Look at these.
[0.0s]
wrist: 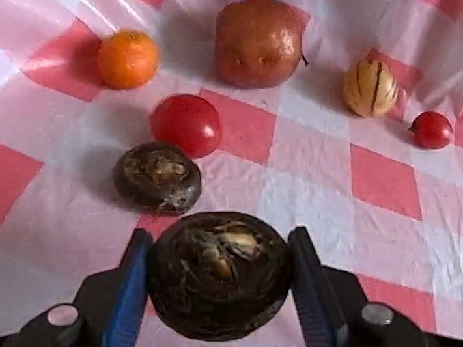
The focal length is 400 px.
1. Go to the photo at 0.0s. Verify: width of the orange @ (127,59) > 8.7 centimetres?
No
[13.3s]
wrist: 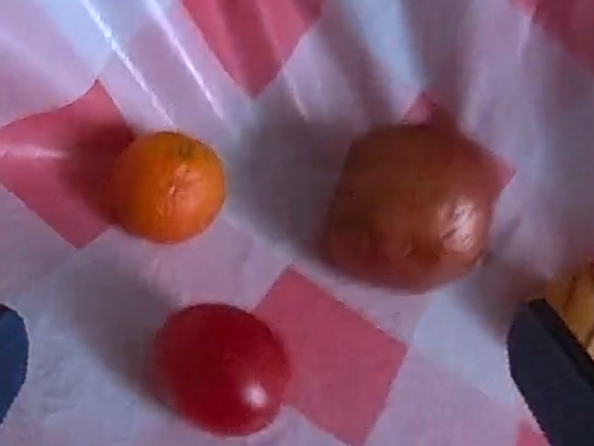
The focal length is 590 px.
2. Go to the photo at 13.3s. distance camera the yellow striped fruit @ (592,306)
Roughly 21 centimetres.
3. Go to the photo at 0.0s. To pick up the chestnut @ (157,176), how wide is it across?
Something like 4 centimetres.
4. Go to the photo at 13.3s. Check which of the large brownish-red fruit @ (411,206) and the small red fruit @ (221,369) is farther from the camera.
the large brownish-red fruit
